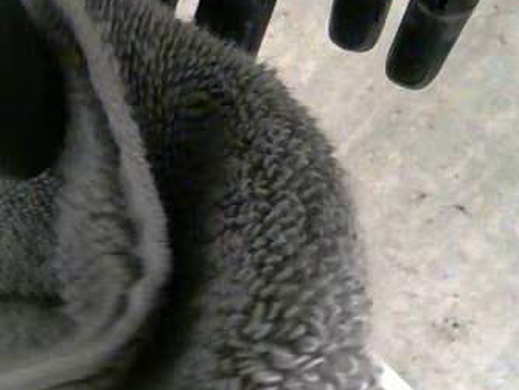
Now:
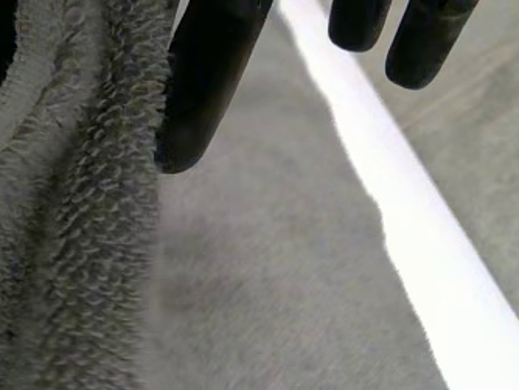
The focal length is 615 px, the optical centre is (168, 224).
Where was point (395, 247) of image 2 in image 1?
hidden
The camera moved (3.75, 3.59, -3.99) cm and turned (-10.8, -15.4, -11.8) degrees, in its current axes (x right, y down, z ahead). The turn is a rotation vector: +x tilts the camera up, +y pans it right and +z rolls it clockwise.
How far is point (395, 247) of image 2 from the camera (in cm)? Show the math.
Match in image 1: hidden, so can't triangulate
Depth by eye ≈ 47.4 cm
